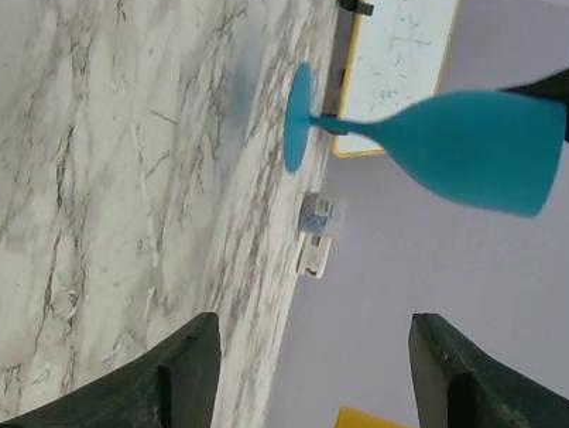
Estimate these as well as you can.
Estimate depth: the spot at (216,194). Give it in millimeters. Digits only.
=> 386
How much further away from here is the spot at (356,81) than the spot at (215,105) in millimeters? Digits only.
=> 361
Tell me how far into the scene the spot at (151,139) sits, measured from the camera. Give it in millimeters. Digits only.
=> 278
